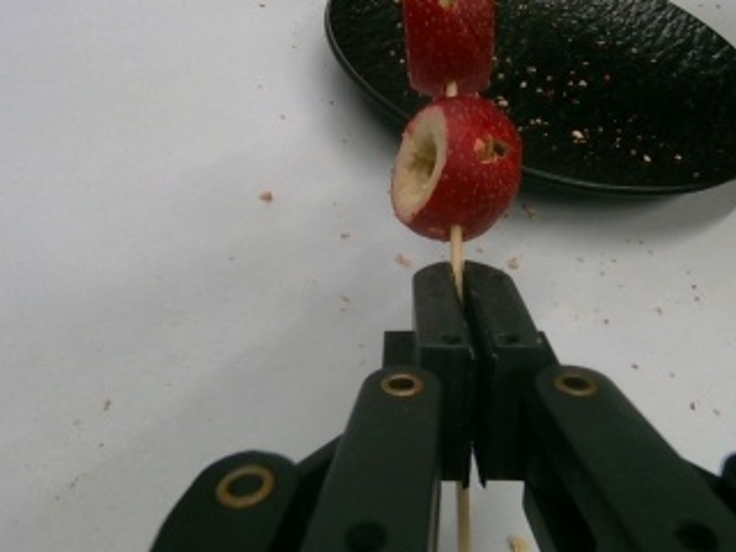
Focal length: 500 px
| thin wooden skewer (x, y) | (454,244) |
